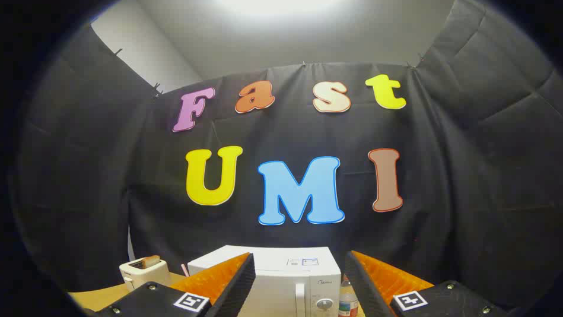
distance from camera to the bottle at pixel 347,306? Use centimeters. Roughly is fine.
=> Depth: 32 cm.
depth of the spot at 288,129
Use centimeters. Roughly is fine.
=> Its depth is about 88 cm.
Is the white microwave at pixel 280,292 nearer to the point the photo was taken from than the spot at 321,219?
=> Yes
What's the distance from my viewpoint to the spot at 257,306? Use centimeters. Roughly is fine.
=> I'd estimate 34 cm.
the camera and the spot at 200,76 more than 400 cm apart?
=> No
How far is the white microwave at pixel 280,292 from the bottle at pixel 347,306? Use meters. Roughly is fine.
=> I'd say 0.18 m.
